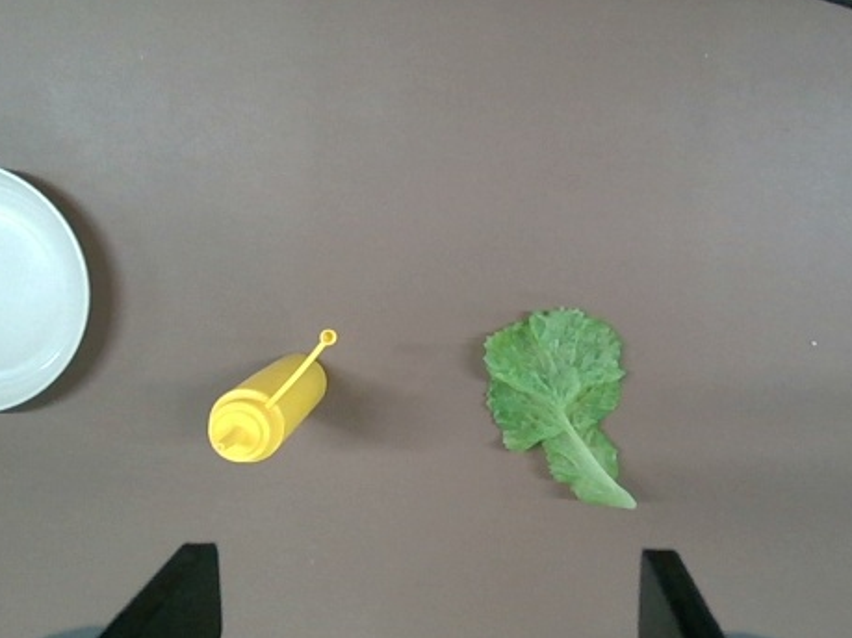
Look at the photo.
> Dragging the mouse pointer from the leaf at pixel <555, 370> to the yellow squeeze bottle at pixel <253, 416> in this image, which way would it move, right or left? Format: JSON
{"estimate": "left"}
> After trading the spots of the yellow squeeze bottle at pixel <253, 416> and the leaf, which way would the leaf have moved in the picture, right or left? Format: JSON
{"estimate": "left"}
